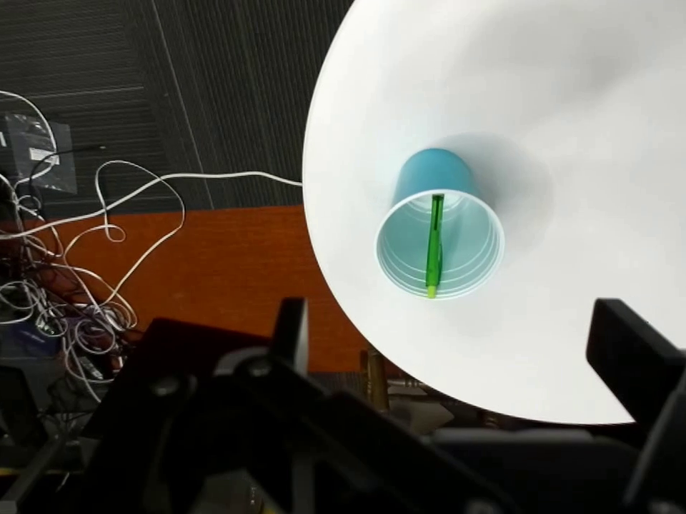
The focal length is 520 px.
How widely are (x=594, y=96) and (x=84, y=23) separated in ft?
3.49

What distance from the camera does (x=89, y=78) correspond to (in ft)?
3.81

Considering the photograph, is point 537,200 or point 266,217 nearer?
point 537,200

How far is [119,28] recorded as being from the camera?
108.9 centimetres

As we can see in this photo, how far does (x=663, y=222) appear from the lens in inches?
18.49

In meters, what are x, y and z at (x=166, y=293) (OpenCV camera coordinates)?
(-0.496, 0.101, 1.477)

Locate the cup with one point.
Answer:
[433, 172]

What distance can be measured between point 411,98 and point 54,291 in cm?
142.5

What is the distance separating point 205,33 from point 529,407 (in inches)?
36.32

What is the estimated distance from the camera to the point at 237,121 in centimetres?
116.3

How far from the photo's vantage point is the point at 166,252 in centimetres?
139.6

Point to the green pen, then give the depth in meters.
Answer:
[433,246], 0.420 meters

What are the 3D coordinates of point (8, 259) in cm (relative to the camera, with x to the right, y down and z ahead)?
(-93.1, 0.7, 147.1)

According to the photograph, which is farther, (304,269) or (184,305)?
(184,305)

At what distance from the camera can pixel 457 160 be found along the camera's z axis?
1.453 feet

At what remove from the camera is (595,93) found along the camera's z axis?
417mm

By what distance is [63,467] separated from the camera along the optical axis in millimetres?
1770

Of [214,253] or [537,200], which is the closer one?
[537,200]

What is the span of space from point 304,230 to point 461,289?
918mm
